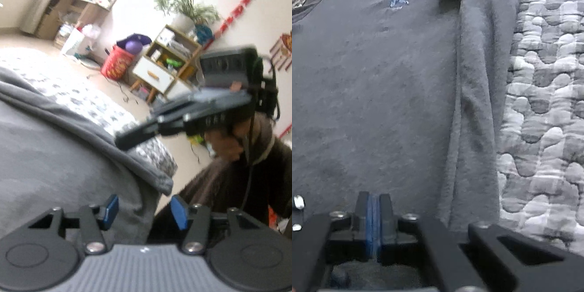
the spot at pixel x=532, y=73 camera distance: 255mm.
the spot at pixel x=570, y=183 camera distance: 194mm.
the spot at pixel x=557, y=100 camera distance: 232mm.
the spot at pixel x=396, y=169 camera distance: 243mm.
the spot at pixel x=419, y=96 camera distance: 278mm.
